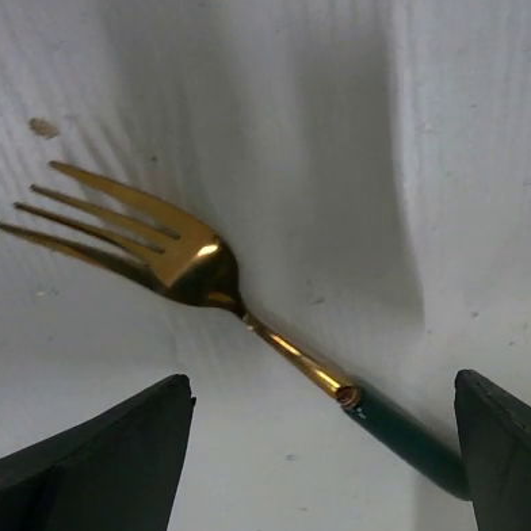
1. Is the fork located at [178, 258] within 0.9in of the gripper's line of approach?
no
